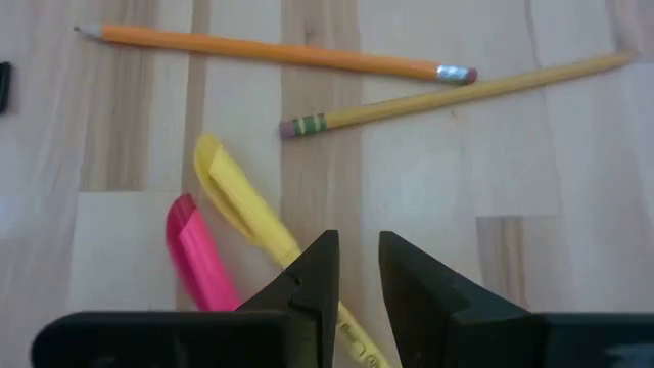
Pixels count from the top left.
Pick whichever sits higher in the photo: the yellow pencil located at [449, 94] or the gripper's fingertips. the yellow pencil located at [449, 94]
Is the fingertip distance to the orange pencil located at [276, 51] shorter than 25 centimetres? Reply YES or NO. YES
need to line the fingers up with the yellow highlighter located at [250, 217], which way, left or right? left
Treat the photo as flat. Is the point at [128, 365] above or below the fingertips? below
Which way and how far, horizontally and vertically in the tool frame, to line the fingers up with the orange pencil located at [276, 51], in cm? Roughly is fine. 4 centimetres left, 6 centimetres up
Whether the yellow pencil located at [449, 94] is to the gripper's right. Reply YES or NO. YES
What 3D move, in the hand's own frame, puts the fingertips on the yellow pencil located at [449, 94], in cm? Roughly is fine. 5 centimetres right, 4 centimetres up, 7 centimetres forward
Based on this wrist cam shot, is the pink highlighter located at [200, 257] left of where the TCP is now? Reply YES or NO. YES
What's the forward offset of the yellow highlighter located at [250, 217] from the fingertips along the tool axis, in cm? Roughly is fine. 3 centimetres
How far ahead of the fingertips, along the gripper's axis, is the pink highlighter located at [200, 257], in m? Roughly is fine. 0.02 metres
